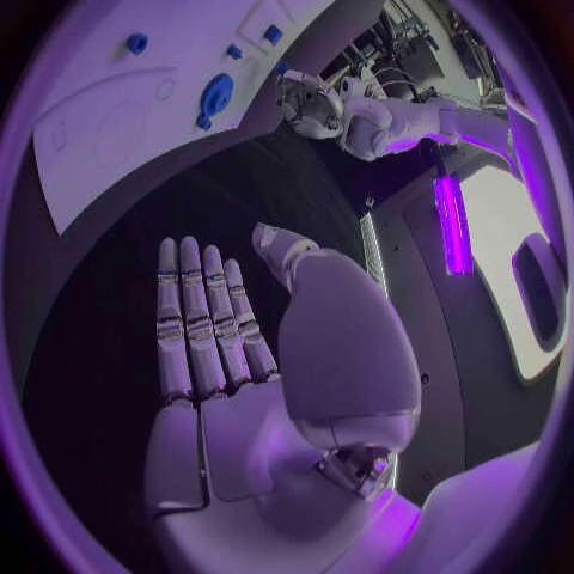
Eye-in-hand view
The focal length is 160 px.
The point at (156, 139) appears at a camera distance of 5 inches.
